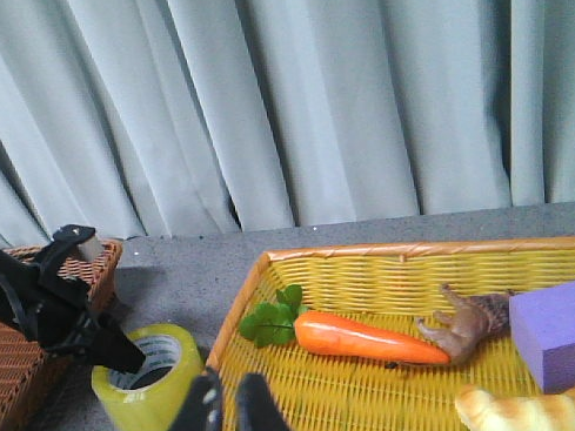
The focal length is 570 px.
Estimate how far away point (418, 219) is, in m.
0.72
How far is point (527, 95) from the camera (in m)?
0.60
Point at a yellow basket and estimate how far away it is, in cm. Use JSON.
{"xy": [382, 429], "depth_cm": 47.5}
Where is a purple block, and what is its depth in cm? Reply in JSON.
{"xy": [549, 318], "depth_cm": 44.4}
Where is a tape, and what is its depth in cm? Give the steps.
Position in the image: (141, 401)
Edges: (110, 417), (193, 339)
Apparent size = sqrt((193 - 110)^2 + (417 - 339)^2) = 114 px
Actual size: about 10.9 cm
Distance from the camera = focal length * actual size / apparent size = 570 * 10.9 / 114 = 54.5 cm
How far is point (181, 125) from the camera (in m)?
0.73
